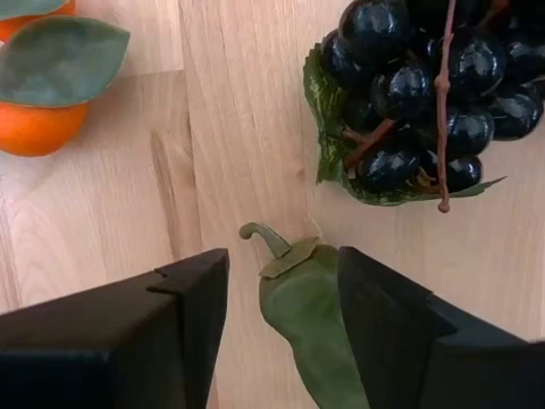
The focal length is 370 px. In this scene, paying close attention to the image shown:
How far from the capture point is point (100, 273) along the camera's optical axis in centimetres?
16.7

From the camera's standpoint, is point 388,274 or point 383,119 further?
point 383,119

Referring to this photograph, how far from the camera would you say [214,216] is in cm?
16.0

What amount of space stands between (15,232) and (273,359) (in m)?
0.136

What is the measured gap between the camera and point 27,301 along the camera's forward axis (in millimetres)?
171

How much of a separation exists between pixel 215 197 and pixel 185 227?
0.064 feet

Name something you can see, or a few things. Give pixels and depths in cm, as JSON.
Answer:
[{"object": "green pepper", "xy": [313, 324], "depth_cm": 13.3}]

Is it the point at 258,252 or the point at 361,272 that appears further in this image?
the point at 258,252

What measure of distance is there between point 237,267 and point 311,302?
43 millimetres

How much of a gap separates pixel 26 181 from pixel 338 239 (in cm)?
14.5

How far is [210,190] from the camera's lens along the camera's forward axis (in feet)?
0.519

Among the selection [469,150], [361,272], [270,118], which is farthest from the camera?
[270,118]

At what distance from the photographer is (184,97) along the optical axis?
0.501ft

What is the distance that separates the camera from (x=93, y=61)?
0.120m

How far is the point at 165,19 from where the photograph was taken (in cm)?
14.8

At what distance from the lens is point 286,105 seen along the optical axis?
15.1cm

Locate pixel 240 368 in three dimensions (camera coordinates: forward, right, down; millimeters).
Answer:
(170, -15, 77)

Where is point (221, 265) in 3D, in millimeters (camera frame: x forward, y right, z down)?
(93, -13, 16)
